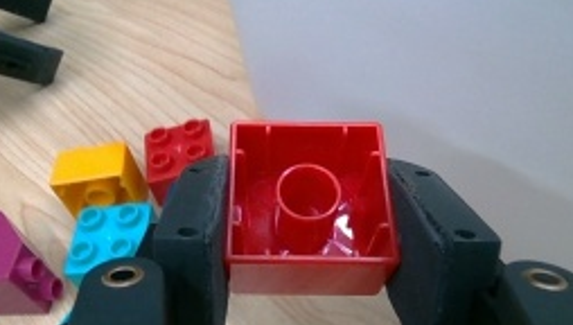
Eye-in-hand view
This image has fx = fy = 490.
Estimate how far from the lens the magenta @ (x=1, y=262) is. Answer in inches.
~6.9 in
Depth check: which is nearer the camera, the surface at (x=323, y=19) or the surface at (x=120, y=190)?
The surface at (x=323, y=19)
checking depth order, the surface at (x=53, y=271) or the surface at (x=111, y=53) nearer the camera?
The surface at (x=53, y=271)
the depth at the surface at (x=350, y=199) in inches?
~4.5 in
